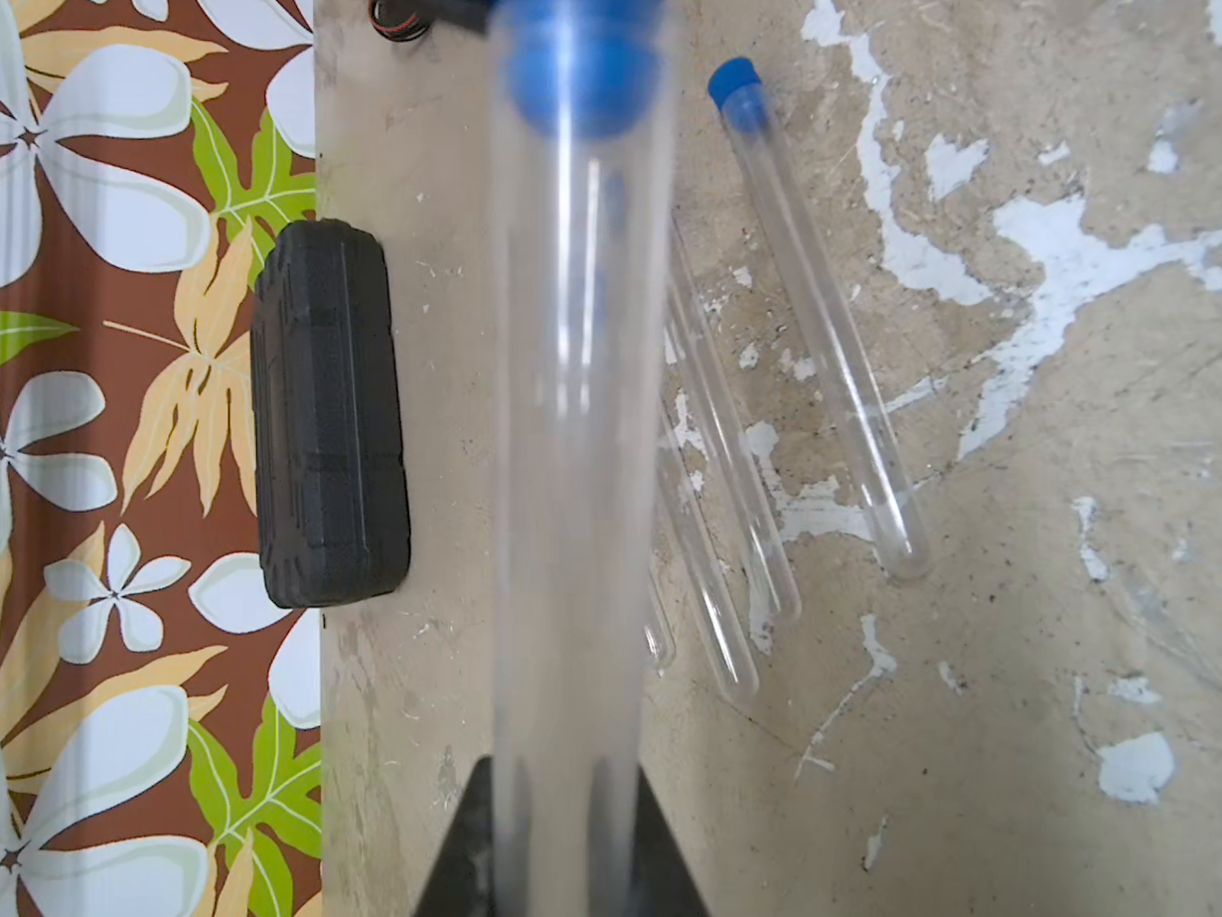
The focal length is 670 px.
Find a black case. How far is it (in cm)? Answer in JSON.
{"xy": [331, 479], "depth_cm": 41.9}
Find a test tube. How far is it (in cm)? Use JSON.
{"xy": [748, 114], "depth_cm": 22.2}
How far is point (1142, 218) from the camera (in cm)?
14.8
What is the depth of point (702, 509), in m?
0.247
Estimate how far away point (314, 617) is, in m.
0.618
